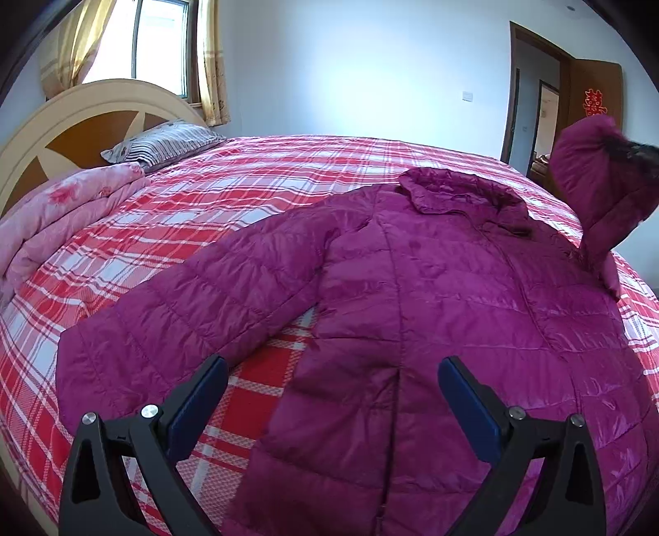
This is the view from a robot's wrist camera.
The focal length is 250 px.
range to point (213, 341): 170 millimeters
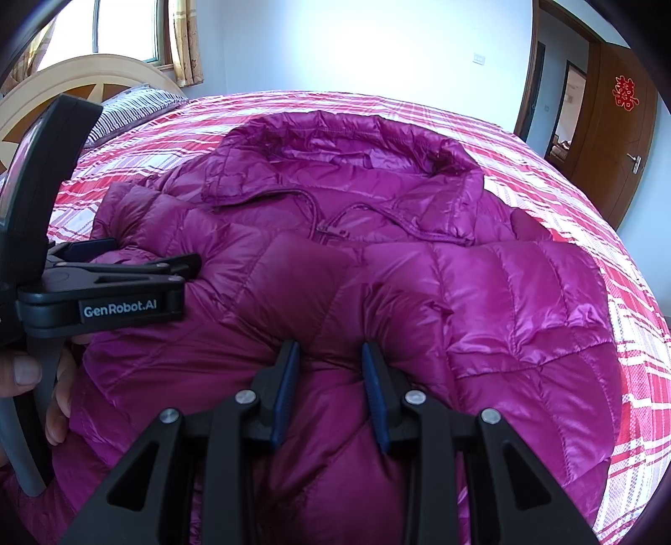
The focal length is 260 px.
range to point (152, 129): 539 millimeters
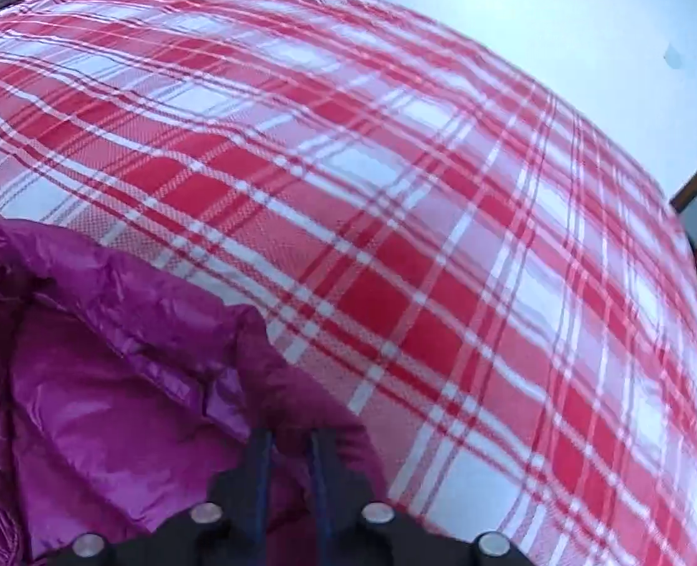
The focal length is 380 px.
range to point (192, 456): 121 millimeters
